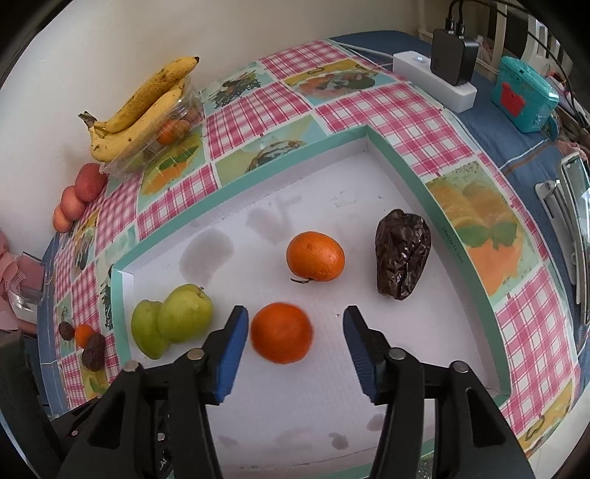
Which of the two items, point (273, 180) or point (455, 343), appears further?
point (273, 180)

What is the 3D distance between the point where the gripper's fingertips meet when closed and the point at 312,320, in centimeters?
2.6

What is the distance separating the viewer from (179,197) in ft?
0.722

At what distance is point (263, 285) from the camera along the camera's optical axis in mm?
167

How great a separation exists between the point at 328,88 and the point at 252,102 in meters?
0.103

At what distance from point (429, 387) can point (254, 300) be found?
0.131 meters

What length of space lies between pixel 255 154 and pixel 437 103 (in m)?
0.210

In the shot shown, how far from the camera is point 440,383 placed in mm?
61

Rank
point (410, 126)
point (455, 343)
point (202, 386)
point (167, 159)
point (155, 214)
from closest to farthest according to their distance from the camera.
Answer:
1. point (202, 386)
2. point (455, 343)
3. point (410, 126)
4. point (155, 214)
5. point (167, 159)

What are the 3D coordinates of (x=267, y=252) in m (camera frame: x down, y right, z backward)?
(0.000, -0.021, -0.175)

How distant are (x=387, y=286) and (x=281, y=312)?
6.5 cm

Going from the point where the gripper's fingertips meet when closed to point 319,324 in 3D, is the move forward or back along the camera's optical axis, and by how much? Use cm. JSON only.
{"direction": "forward", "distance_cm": 1.9}

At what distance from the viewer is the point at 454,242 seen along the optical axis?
118 mm

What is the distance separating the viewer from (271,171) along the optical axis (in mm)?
173

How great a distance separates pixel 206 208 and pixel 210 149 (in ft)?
0.313

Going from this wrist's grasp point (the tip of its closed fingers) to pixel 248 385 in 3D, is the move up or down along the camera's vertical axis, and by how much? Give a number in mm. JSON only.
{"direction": "down", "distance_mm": 62}

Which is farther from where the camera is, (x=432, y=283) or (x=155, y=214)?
(x=155, y=214)

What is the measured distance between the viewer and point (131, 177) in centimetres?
28.7

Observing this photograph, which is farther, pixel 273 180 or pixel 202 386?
pixel 273 180

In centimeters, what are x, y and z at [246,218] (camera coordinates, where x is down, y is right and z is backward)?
(-3.0, -4.1, -19.0)

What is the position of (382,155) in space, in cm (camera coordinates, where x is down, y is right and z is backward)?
(-7.8, 7.1, -15.9)

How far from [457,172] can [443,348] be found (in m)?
0.147

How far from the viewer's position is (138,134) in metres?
0.220

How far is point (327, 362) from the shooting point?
0.138m

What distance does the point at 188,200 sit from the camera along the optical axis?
21.6cm

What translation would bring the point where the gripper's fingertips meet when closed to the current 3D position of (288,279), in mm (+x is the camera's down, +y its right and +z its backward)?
(-18, -5, -34)

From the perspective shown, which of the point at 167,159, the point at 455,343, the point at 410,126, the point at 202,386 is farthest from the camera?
the point at 167,159
